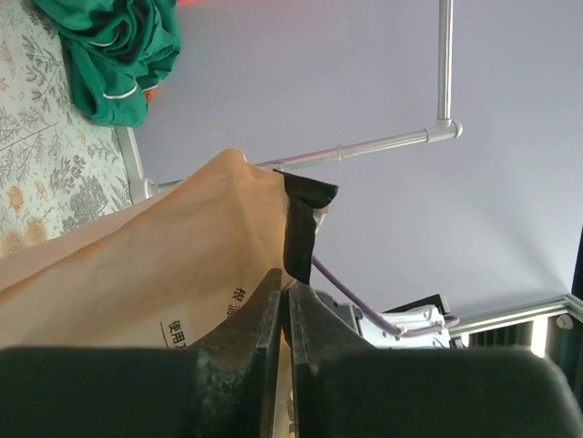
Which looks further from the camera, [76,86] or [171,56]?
[171,56]

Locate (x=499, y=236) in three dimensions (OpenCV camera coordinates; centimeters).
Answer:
(48.2, 4.1, 90.1)

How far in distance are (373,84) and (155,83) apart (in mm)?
402

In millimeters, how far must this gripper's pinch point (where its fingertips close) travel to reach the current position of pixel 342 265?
745

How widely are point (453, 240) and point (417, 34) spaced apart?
1.464ft

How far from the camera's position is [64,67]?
49.8 centimetres

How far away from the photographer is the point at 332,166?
79.9 cm

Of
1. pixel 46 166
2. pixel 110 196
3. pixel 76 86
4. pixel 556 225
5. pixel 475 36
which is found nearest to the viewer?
pixel 46 166

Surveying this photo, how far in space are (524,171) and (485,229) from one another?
0.149m

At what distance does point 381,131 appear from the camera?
784mm

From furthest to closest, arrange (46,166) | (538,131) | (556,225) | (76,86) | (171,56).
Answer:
(556,225), (538,131), (171,56), (76,86), (46,166)

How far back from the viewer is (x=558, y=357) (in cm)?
293.5

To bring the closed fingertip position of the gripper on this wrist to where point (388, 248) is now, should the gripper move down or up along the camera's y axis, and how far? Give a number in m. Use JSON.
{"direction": "down", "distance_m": 0.046}

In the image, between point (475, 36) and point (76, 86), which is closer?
point (76, 86)

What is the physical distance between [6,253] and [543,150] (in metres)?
0.947

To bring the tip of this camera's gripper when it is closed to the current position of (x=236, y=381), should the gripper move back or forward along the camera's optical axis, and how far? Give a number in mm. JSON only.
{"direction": "back", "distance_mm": 105}

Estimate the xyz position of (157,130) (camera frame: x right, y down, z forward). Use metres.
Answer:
(-0.256, -0.167, 0.744)

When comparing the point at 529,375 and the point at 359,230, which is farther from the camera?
the point at 359,230

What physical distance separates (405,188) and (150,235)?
747mm

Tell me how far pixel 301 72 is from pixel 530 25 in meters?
0.446

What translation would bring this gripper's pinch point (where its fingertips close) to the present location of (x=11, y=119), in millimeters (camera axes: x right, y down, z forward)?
(-261, -113, 216)

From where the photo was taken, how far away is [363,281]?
0.903 metres

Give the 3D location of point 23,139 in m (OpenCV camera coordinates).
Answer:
(-0.260, -0.077, 0.376)

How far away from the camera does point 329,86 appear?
74.6 cm

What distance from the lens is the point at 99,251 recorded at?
0.154 meters

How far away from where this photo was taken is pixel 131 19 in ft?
1.708

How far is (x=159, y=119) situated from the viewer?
739 mm
